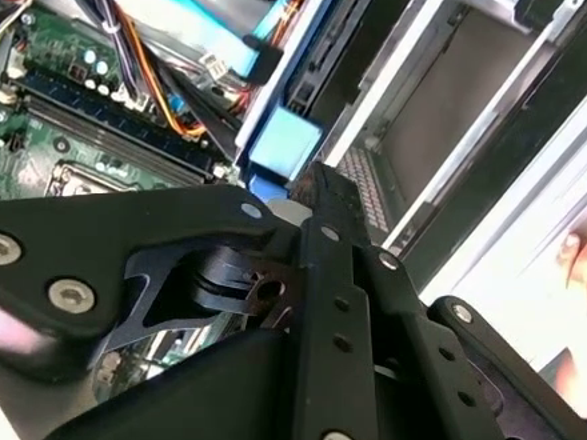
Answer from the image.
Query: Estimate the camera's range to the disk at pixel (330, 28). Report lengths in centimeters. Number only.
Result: 21
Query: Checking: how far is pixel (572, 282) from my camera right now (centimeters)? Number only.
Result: 42
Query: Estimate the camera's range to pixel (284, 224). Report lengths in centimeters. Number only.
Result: 12
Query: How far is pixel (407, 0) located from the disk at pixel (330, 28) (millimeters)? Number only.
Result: 30
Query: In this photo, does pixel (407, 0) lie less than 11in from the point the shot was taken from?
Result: Yes.
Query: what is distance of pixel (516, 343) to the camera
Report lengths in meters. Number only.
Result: 0.49
